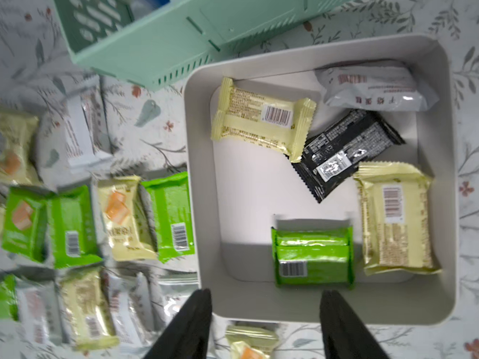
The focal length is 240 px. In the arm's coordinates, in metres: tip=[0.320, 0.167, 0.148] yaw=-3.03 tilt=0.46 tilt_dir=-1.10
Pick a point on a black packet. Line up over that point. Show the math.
Black packet: pixel (361, 135)
Spot straight below the gripper: (295, 215)
Error right in the picture ≈ 0.056 m
Error up in the picture ≈ 0.070 m
Picture right, in the arm's axes = (cos(yaw), sin(yaw)) = (cos(-3.03), sin(-3.03)) = (-0.994, -0.111)
Picture up, in the arm's axes = (-sin(yaw), cos(yaw)) = (0.111, -0.994)
Move = error right × picture right + error up × picture up = 0.056 × (-0.994, -0.111) + 0.070 × (0.111, -0.994) = (-0.048, -0.076) m
Target = tip + move = (0.320, 0.167) + (-0.048, -0.076) = (0.272, 0.091) m
Length of the move = √((-0.048)² + (-0.076)²) = 0.090 m
Lined up to begin with (within 0.02 m)? 0.090 ≥ 0.02, so no
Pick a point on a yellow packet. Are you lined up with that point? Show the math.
Yellow packet: pixel (268, 121)
Spot straight below the gripper: (295, 215)
Error right in the picture ≈ -0.023 m
Error up in the picture ≈ 0.082 m
Picture right, in the arm's axes = (cos(yaw), sin(yaw)) = (cos(-3.03), sin(-3.03)) = (-0.994, -0.111)
Picture up, in the arm's axes = (-sin(yaw), cos(yaw)) = (0.111, -0.994)
Move = error right × picture right + error up × picture up = -0.023 × (-0.994, -0.111) + 0.082 × (0.111, -0.994) = (0.032, -0.079) m
Target = tip + move = (0.320, 0.167) + (0.032, -0.079) = (0.352, 0.088) m
Length of the move = √(0.032² + (-0.079)²) = 0.085 m
Lined up (within 0.02 m)? 0.085 ≥ 0.02, so no
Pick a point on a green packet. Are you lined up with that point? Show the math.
Green packet: pixel (313, 256)
Spot straight below the gripper: (295, 215)
Error right in the picture ≈ 0.018 m
Error up in the picture ≈ -0.029 m
Picture right, in the arm's axes = (cos(yaw), sin(yaw)) = (cos(-3.03), sin(-3.03)) = (-0.994, -0.111)
Picture up, in the arm's axes = (-sin(yaw), cos(yaw)) = (0.111, -0.994)
Move = error right × picture right + error up × picture up = 0.018 × (-0.994, -0.111) + (-0.029) × (0.111, -0.994) = (-0.021, 0.027) m
Target = tip + move = (0.320, 0.167) + (-0.021, 0.027) = (0.299, 0.194) m
Length of the move = √((-0.021)² + 0.027²) = 0.034 m
Lined up (within 0.02 m)? 0.034 ≥ 0.02, so no
